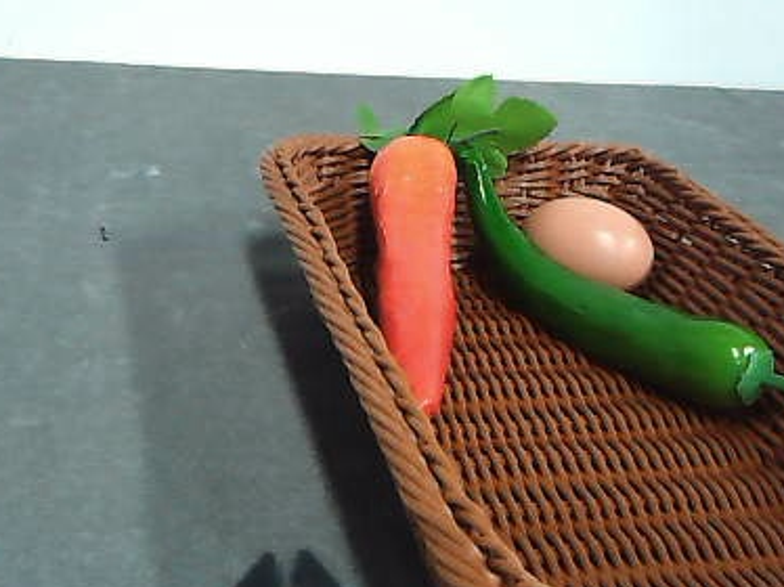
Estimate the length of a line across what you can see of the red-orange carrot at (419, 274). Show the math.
True span ~ 2.8 cm
Edges: (378, 274), (449, 274)
Apparent span = 449 - 378 = 71 px
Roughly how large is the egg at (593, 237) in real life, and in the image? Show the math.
True span ~ 5.7 cm
Edges: (534, 208), (650, 266)
Apparent span = sqrt((650 - 534)**2 + (266 - 208)**2) = 130 px
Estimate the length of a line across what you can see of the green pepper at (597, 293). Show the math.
True span ~ 14.7 cm
Edges: (470, 202), (751, 403)
Apparent span = sqrt((751 - 470)**2 + (403 - 202)**2) = 345 px
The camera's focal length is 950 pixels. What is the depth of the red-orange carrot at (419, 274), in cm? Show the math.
Depth = focal length * true span / apparent span = 950 * 2.8 / 71 = 37.5 cm
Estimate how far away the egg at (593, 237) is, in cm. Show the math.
Depth = focal length * true span / apparent span = 950 * 5.7 / 130 = 41.7 cm
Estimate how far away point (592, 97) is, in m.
0.754
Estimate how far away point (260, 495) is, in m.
0.322
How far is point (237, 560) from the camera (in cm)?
29.6
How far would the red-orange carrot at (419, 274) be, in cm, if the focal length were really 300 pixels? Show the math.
Depth = focal length * true span / apparent span = 300 * 2.8 / 71 = 11.8 cm
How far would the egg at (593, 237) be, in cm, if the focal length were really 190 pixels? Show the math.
Depth = focal length * true span / apparent span = 190 * 5.7 / 130 = 8.3 cm
